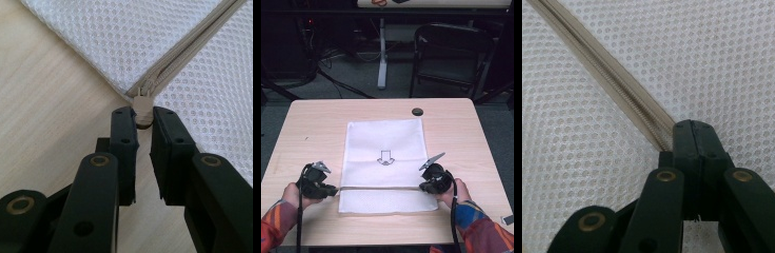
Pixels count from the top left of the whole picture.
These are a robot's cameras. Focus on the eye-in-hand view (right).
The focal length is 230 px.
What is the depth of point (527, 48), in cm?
11.8
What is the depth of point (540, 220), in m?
0.104
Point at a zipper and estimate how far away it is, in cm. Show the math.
Location: (622, 79)
Edge pixels: (595, 77), (615, 60)
Apparent size = √((615 - 595)² + (77 - 60)²) = 26 px
Real size ≈ 1.2 cm
Depth = focal length × real size / apparent size = 230 × 1.2 / 26 = 10.6 cm
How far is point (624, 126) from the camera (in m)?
0.100
